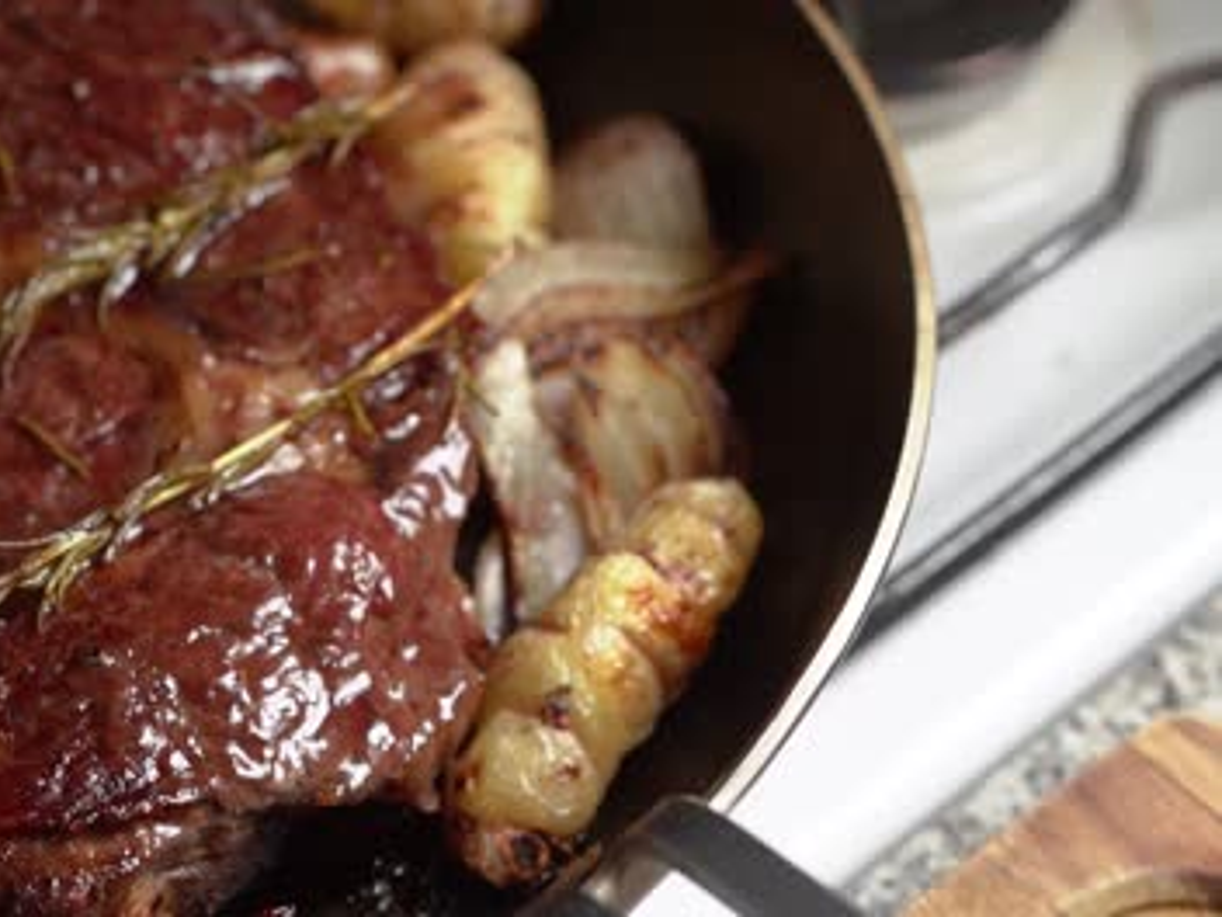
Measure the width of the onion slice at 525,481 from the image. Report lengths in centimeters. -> 1.1 cm
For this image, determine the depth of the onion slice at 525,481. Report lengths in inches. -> 17.3 in
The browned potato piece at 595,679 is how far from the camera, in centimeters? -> 40.8 cm
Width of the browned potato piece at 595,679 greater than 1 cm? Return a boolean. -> true
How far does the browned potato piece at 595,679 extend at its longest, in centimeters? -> 6.3 cm
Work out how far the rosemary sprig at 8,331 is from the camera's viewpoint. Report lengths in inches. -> 16.7 in
